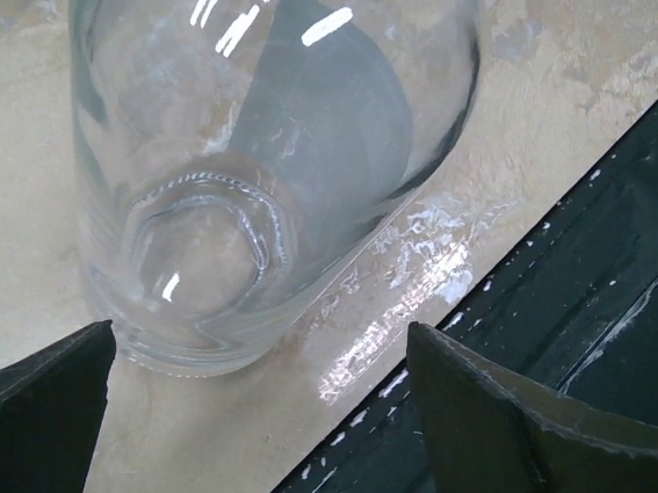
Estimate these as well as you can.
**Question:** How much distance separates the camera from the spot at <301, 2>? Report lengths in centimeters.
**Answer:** about 26.6cm

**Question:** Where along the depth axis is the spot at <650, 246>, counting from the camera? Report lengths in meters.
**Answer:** about 0.277m

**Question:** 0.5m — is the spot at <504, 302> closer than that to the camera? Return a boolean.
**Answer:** true

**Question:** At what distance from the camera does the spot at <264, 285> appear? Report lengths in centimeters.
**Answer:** about 23.2cm

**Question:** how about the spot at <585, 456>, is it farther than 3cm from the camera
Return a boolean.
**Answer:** true

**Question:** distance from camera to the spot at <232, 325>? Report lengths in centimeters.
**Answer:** about 22.7cm

